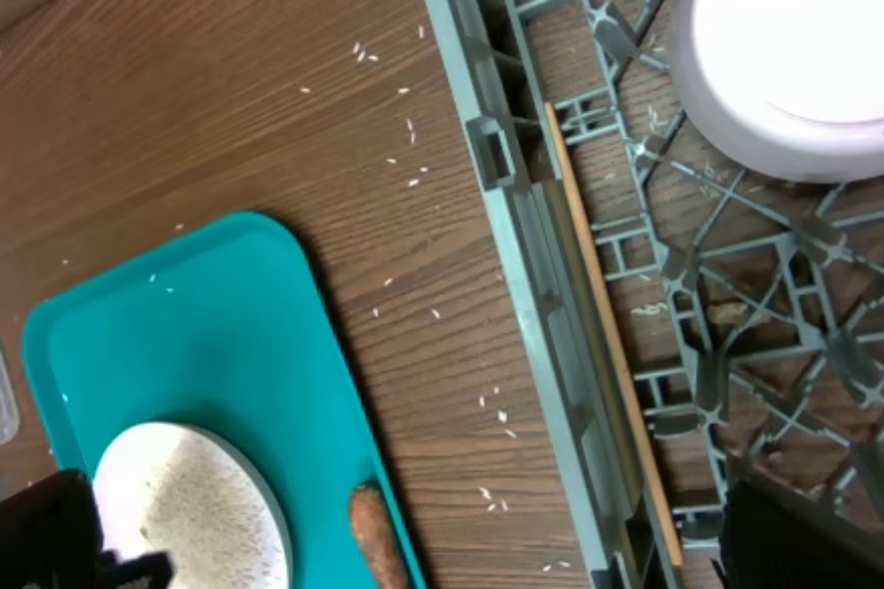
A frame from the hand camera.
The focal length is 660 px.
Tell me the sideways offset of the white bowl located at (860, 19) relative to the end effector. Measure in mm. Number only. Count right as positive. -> 143
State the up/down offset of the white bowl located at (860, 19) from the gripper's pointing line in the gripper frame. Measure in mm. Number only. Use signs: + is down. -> -57
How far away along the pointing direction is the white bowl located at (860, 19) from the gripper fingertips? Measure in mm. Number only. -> 150
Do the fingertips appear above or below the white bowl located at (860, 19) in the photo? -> below
